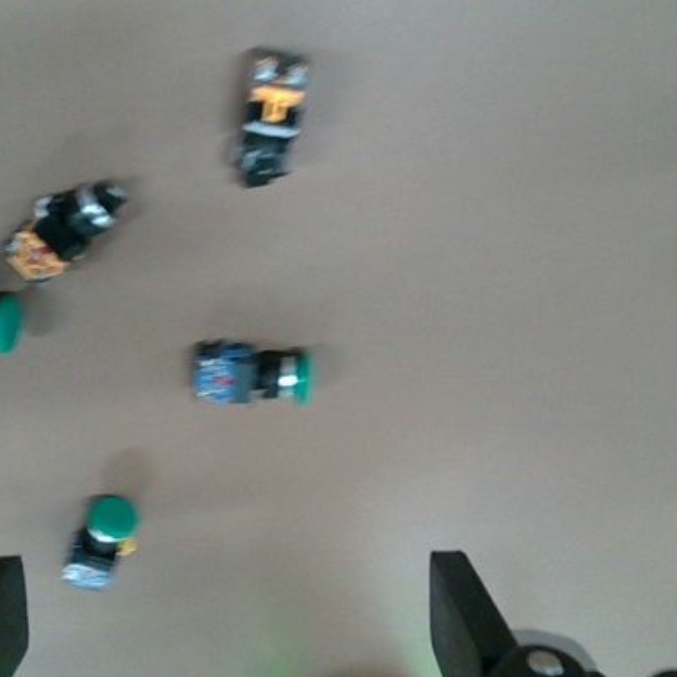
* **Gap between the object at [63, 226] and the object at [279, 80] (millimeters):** 70
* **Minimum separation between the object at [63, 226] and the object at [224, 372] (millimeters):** 99
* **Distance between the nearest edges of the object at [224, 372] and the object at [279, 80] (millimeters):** 115
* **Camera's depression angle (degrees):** 59
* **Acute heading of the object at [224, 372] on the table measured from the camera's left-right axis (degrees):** 4
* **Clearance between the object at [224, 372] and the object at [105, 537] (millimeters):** 126
